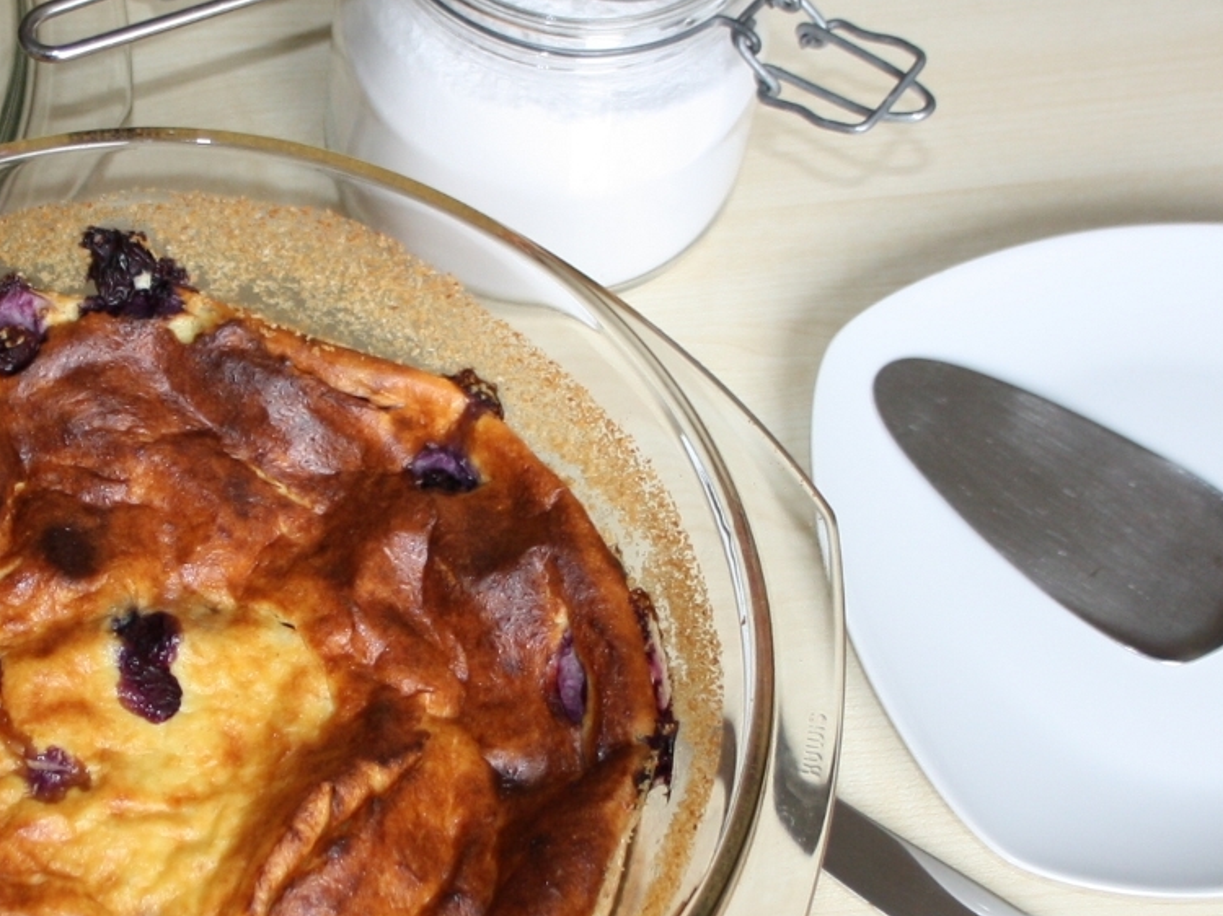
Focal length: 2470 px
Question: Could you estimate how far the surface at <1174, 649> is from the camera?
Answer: The surface at <1174, 649> has a depth from the camera of 575 mm.

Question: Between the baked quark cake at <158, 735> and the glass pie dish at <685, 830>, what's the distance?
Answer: In the real scene, the baked quark cake at <158, 735> and the glass pie dish at <685, 830> are separated by 108 mm, point to point.

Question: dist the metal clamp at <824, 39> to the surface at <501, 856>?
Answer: The distance from the metal clamp at <824, 39> to the surface at <501, 856> is 202 mm.

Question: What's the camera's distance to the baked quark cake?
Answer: The photo places the baked quark cake at a depth of 501 mm.

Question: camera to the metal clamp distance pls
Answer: The metal clamp sits 556 mm from the camera.

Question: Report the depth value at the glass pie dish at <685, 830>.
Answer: The z-distance from the camera to the glass pie dish at <685, 830> is 497 mm.

